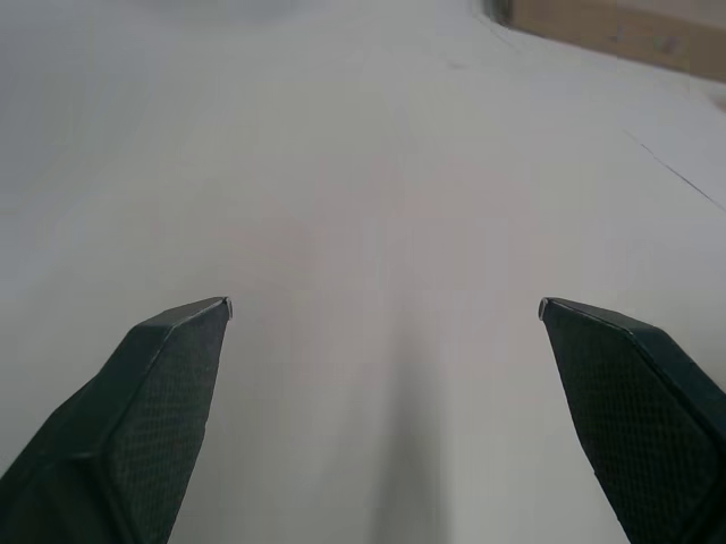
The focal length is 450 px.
<question>Point (652,169) vs point (352,523): how much deeper into the scene is the first in centimetres?</question>
<answer>18.9 centimetres</answer>
<question>Distance of point (418,326) relative to point (442,417) in centimetres?</question>
<answer>3.7 centimetres</answer>
<question>I need the depth offset of point (442,417) relative to point (343,519), please. (in centimetres)</question>
<answer>2.7 centimetres</answer>
<question>Tell me how far into the scene point (418,326) sits, measured from the camera. (in centimetres)</question>
<answer>17.3 centimetres</answer>
<question>For this image, determine the depth of point (613,54). (in centimetres)</question>
<answer>48.0 centimetres</answer>
<question>Let me check the distance from point (652,169) to point (352,523). (in centimetres)</question>
<answer>31.5 centimetres</answer>
<question>What's the spatial distance between point (152,465) and point (343,519) in centimetres?</question>
<answer>7.6 centimetres</answer>
<question>Distance from camera to point (152,465): does it exceed 4 centimetres?</question>
<answer>yes</answer>
